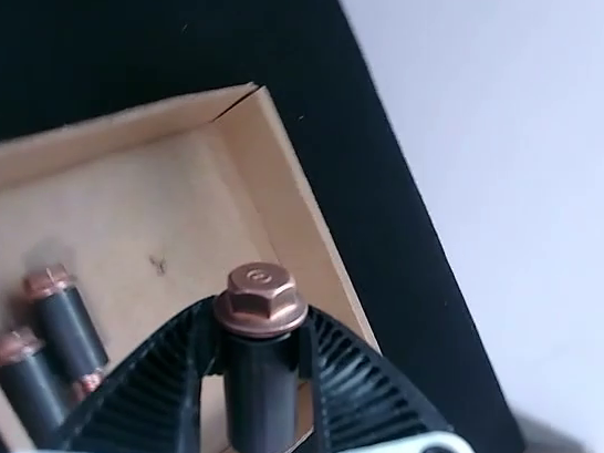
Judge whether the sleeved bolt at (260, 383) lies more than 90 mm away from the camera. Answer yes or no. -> yes
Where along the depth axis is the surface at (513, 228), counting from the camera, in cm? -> 33.3
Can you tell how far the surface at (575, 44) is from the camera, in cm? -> 26.7
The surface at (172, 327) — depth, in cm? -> 11.1
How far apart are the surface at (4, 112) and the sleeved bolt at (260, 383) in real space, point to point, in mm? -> 165
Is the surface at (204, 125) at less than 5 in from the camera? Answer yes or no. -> no
